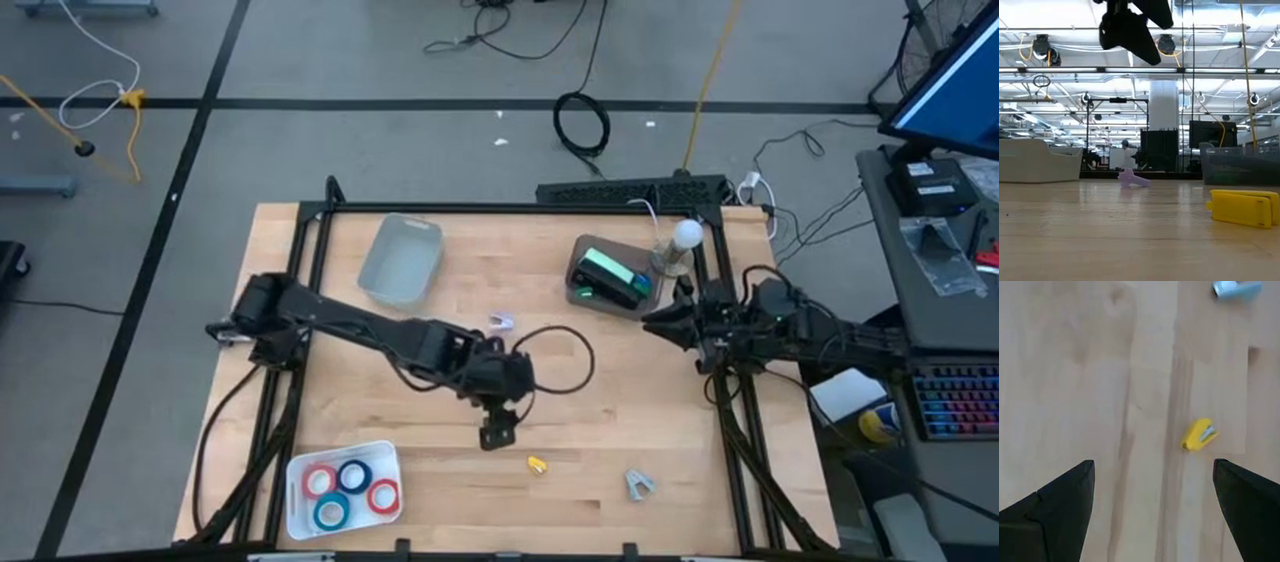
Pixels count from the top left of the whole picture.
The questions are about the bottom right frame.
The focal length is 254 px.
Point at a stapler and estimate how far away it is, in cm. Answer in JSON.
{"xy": [1200, 434], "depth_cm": 25.8}
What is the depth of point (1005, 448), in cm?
23.9
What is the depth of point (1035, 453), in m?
0.243
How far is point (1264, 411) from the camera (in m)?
0.291
